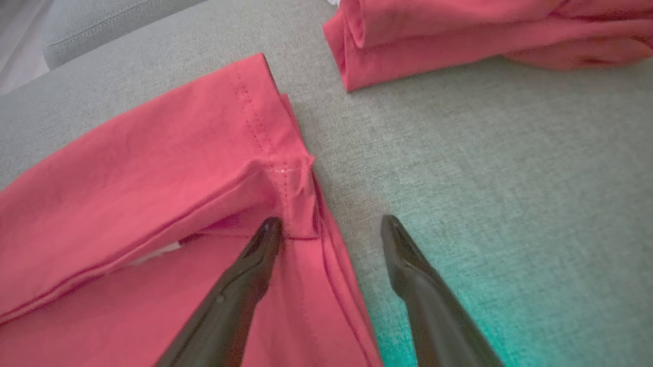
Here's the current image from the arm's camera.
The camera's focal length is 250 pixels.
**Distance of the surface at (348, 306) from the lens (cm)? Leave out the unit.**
8.7

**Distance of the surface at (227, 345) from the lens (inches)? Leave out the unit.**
2.4

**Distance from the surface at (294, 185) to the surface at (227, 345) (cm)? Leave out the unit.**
5.8

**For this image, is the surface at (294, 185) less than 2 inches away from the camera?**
no

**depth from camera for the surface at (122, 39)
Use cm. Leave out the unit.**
22.3

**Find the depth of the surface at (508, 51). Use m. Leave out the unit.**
0.107

